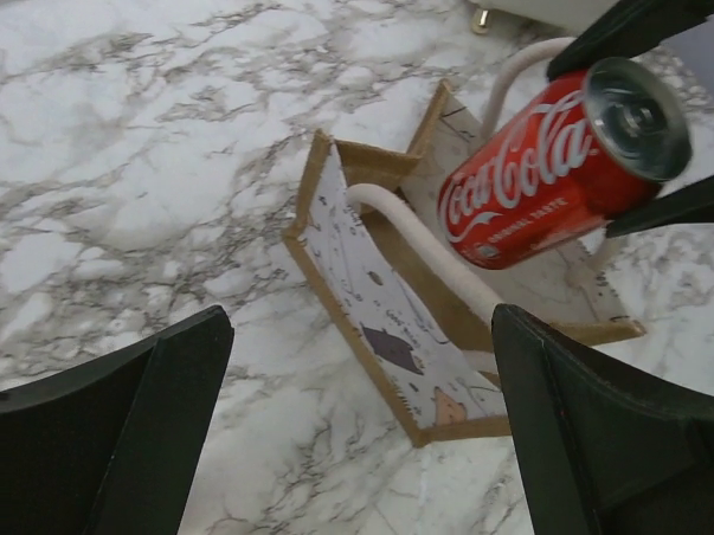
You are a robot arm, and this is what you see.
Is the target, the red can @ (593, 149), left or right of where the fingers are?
Right.

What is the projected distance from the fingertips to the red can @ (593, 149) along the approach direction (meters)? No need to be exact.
Roughly 0.05 meters.

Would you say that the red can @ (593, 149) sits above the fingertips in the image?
Yes.

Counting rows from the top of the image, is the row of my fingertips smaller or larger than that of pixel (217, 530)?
Smaller.

